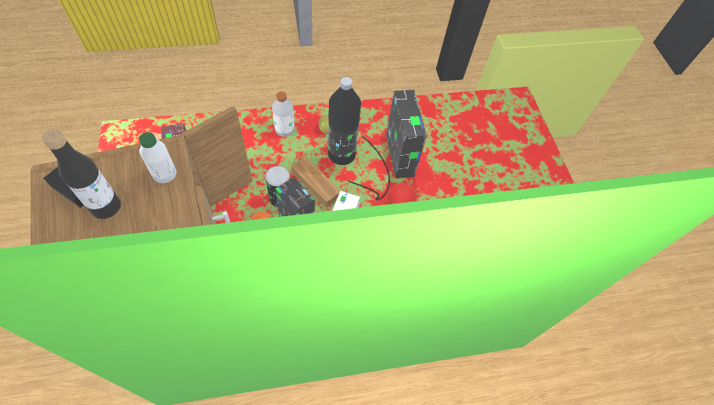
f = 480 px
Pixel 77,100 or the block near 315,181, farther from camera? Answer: pixel 77,100
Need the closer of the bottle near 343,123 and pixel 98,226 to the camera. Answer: pixel 98,226
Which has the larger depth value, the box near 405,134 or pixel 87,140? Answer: pixel 87,140
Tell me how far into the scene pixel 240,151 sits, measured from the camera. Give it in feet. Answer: 4.2
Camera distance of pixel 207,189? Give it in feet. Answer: 4.3
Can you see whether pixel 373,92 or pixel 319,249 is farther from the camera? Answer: pixel 373,92
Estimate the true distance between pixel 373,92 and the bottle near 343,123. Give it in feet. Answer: 4.7
